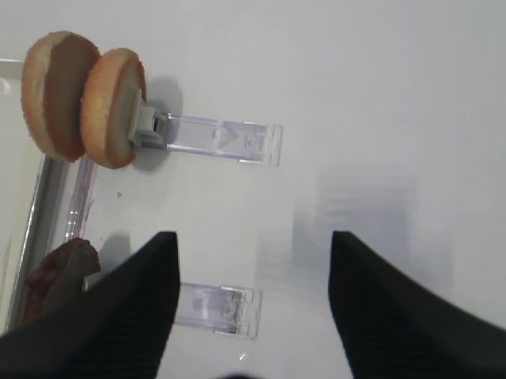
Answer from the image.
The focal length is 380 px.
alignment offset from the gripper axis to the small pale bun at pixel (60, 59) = 13 cm left, 5 cm up
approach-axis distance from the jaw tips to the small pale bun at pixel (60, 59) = 17 cm
